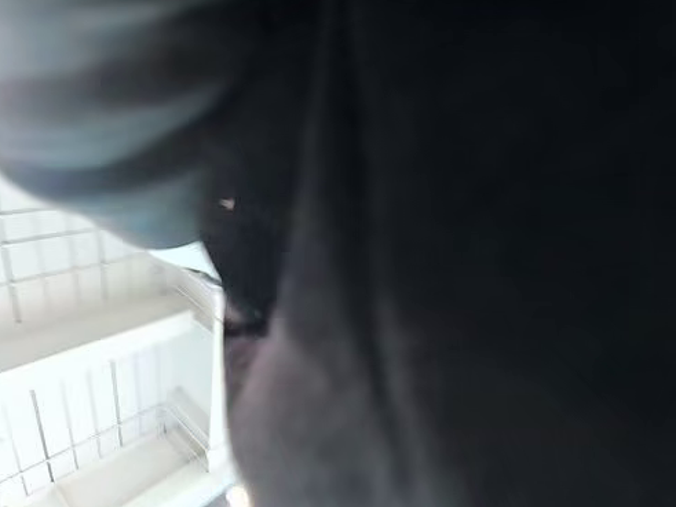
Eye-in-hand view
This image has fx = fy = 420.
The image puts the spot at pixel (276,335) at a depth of 7.4cm.
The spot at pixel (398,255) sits 6.2cm from the camera.
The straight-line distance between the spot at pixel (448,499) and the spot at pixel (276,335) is 4.3cm.
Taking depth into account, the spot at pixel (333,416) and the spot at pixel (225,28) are 7.5cm apart.
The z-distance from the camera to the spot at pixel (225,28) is 6.5cm.
